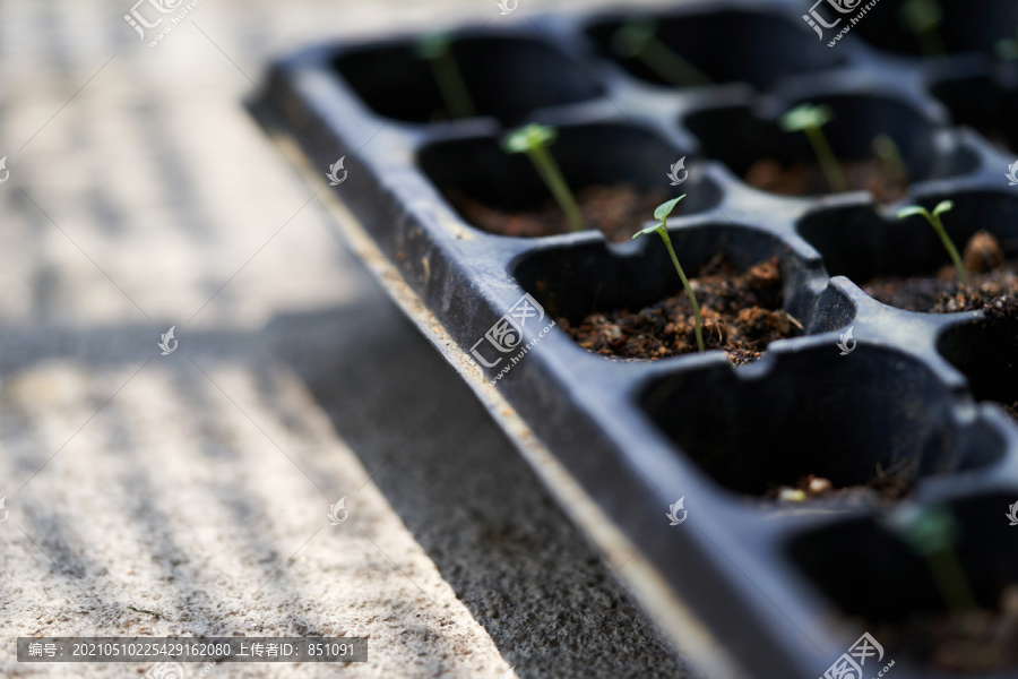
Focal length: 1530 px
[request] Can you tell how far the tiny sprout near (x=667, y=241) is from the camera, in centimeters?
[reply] Approximately 22.0 centimeters.
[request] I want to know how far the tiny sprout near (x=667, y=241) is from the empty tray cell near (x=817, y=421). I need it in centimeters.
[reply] It comes to 3.4 centimeters.
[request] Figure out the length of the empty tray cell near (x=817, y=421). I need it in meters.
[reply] Roughly 0.045 meters at its longest.
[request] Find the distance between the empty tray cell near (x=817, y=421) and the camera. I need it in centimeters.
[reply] Roughly 20.9 centimeters from the viewpoint.
